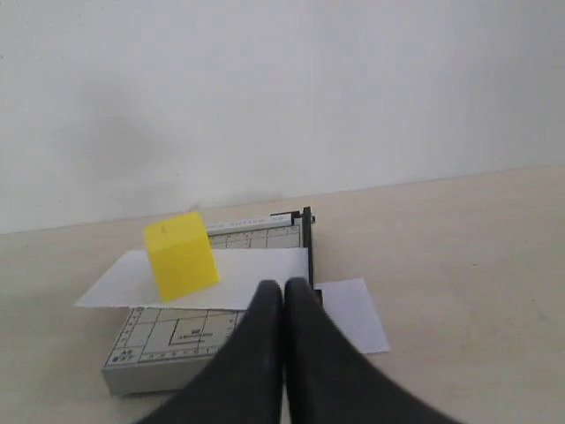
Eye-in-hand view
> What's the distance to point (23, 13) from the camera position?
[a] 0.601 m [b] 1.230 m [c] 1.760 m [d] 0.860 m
a
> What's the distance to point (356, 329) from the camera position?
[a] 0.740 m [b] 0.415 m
b
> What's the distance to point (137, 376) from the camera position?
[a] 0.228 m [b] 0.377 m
b
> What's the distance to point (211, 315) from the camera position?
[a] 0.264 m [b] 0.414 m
b
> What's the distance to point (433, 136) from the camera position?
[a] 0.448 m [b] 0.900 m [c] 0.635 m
c
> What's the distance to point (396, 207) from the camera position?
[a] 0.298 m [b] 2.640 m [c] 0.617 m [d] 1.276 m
c
